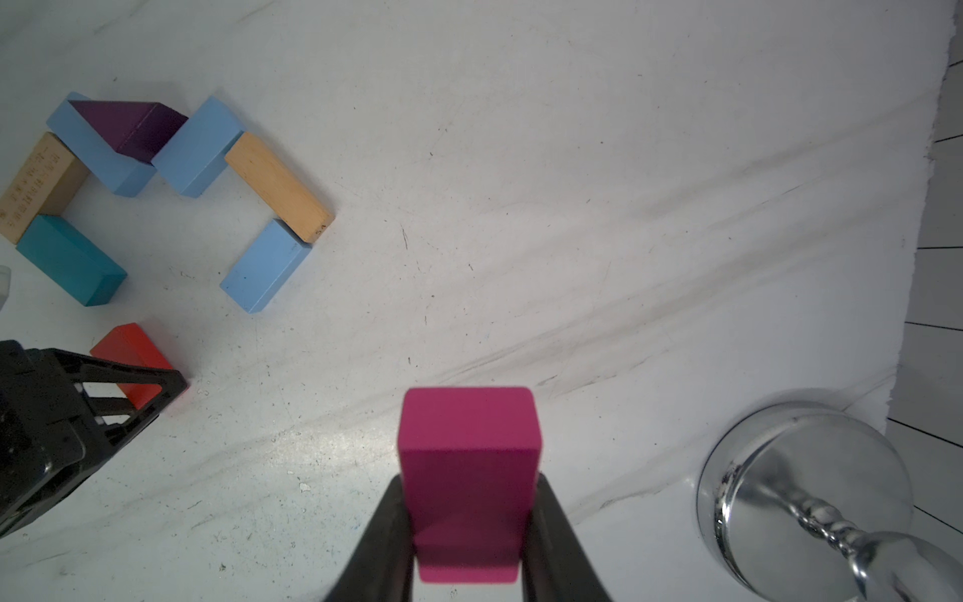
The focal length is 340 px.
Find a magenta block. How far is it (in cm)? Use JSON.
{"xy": [470, 442], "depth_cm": 6.5}
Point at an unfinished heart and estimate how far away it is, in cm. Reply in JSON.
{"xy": [196, 149], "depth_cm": 22.7}
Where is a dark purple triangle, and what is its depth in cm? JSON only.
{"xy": [129, 127], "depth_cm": 21.3}
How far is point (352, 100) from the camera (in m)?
0.240
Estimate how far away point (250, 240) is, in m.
0.248
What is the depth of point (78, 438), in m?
0.176
